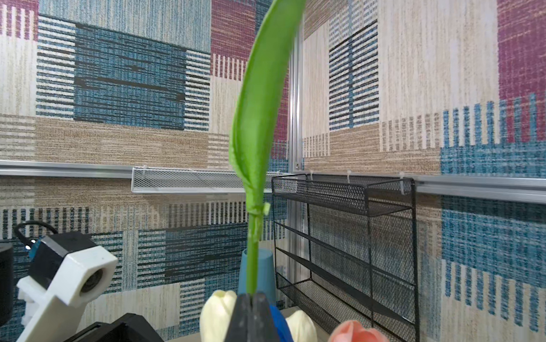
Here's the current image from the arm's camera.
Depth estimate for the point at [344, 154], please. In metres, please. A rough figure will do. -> Approx. 0.67m.
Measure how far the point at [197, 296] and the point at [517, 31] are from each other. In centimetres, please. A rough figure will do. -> Approx. 83cm.
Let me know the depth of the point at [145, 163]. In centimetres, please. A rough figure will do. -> Approx. 62cm.
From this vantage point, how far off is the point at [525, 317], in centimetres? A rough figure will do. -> Approx. 39cm.
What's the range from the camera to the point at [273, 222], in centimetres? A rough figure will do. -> Approx. 80cm.
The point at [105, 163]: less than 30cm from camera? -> No.
